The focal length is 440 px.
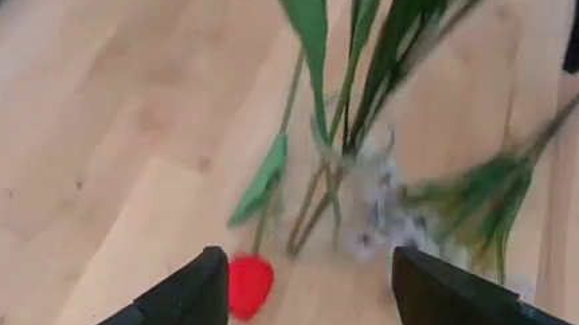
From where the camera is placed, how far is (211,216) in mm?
340

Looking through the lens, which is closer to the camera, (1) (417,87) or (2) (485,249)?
(2) (485,249)

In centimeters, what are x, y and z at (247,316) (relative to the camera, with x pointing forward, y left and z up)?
(29.6, 2.9, -10.8)

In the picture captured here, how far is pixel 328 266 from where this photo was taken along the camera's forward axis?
33.4cm

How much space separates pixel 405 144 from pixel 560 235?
0.505 ft

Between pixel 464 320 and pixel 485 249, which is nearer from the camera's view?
pixel 464 320

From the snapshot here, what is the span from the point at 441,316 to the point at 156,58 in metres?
0.381

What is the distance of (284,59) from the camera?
16.89 inches

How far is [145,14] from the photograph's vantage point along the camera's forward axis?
0.431 m

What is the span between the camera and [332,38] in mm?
452

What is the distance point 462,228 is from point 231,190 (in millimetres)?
192

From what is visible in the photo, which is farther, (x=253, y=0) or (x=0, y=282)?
(x=253, y=0)

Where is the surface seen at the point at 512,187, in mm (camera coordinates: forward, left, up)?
(388, -195, -22)

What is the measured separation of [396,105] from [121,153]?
25.4 cm

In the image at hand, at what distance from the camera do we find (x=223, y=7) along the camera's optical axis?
0.451 metres

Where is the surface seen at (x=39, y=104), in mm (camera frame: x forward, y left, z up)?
(365, 213, 50)

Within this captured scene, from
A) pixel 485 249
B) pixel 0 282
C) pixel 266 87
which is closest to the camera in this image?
pixel 0 282

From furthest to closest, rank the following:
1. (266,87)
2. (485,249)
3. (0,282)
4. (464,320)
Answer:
(266,87) → (485,249) → (0,282) → (464,320)

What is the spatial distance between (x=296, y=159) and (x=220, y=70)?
0.113 m

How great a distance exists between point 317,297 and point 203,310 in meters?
0.256

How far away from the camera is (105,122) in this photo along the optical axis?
366 millimetres

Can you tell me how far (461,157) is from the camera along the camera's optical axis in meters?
0.404

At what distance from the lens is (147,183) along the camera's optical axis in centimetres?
34.5
